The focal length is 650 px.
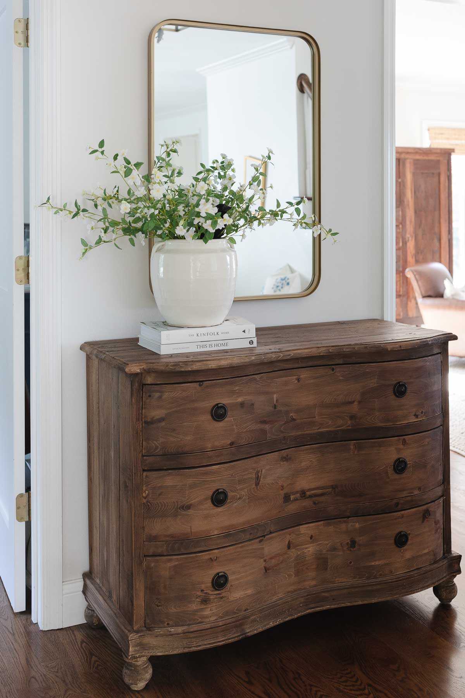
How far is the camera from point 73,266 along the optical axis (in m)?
2.00

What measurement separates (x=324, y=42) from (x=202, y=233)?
40.4 inches

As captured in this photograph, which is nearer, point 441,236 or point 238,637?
point 238,637

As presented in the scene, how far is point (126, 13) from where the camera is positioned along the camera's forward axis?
6.57ft

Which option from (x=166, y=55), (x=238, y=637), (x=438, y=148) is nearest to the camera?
(x=238, y=637)

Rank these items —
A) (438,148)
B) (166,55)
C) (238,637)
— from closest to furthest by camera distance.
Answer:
(238,637)
(166,55)
(438,148)

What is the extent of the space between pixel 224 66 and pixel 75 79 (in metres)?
0.50

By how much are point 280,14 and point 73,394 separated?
146cm

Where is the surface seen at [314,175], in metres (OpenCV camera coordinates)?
(0.29, -0.61, 2.32)

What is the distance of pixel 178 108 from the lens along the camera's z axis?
2070 mm

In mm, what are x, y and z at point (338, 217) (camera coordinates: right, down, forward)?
(385, -478, 2385)

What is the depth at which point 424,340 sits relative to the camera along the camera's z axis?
196 cm

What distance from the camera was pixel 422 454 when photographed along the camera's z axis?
6.66 ft

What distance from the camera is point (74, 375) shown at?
2.02 meters

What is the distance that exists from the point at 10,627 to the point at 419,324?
6027 mm

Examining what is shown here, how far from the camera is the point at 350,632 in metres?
1.98

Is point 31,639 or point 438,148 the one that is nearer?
point 31,639

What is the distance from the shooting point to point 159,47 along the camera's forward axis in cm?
205

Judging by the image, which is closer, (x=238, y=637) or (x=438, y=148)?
(x=238, y=637)

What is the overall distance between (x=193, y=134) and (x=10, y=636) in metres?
1.65

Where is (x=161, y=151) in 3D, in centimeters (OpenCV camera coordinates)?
(-22, -62, 206)

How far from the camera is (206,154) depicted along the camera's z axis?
2117mm

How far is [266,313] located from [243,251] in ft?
0.79
